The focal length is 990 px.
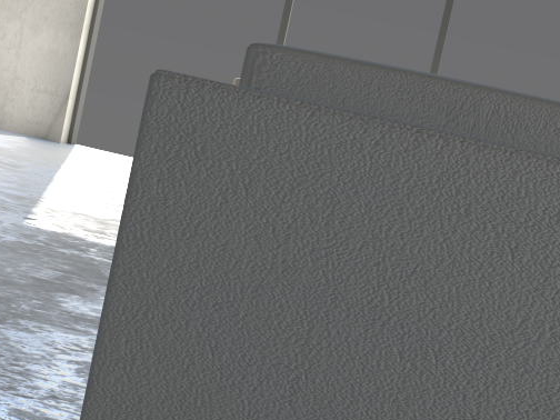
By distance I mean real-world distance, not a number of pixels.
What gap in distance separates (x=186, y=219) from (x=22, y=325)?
1.15 metres

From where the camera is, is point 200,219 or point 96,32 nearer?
point 200,219

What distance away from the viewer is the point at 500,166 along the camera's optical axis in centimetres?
105

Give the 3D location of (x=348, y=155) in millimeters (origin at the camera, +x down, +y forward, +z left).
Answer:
(-60, 1080, -75)

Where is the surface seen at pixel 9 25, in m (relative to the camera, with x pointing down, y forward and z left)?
(-1.23, 6.62, 1.79)

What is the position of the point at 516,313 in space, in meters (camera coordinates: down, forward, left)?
(0.11, 1.06, -0.26)

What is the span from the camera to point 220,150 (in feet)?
3.63

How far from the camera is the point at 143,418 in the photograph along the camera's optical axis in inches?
45.0

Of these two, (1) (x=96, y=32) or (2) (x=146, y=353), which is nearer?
(2) (x=146, y=353)

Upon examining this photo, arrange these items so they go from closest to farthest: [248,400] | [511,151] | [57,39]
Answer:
[511,151] → [248,400] → [57,39]

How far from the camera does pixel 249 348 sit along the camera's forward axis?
3.66 feet

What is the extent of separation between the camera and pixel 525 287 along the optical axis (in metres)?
1.06

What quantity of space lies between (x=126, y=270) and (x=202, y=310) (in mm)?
100

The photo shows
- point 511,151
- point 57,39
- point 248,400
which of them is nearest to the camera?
point 511,151

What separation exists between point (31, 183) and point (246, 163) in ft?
11.3

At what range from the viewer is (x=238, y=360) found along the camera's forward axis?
3.67ft

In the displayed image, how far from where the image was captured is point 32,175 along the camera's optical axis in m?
4.69

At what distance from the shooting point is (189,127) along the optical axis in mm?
1110

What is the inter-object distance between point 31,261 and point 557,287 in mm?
2014

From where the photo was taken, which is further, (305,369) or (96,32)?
(96,32)

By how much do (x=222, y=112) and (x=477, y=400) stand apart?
0.42 m

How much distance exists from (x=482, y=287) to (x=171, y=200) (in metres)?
0.36

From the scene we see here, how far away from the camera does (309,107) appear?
1086mm
